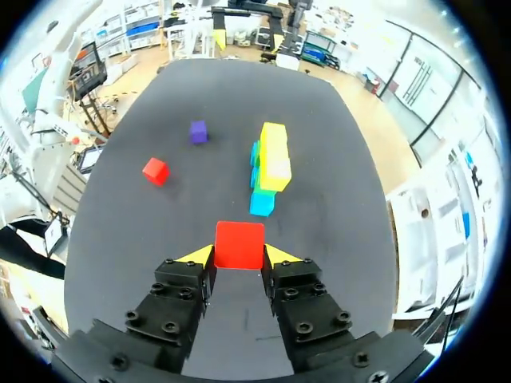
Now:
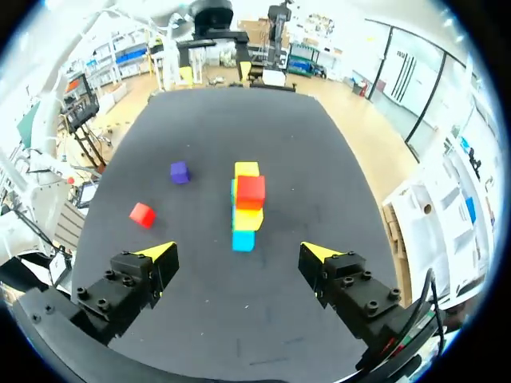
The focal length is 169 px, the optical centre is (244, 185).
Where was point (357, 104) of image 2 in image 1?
[367, 99]
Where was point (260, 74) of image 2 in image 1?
[274, 57]
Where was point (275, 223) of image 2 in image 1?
[292, 194]
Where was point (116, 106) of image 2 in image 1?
[123, 76]
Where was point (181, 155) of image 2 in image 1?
[201, 116]
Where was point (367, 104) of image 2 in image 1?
[377, 102]
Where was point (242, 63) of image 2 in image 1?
[275, 35]
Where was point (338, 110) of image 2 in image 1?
[348, 102]
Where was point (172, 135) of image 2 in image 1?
[190, 98]
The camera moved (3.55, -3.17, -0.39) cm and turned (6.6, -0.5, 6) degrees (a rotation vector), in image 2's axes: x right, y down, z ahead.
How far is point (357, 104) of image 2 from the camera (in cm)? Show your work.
Same point in image 1: (367, 99)
Lens distortion: too large to triangulate
Estimated depth ≈ 260.5 cm
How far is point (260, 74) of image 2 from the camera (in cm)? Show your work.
Same point in image 1: (274, 57)
Lens distortion: too large to triangulate
Estimated depth ≈ 246.9 cm
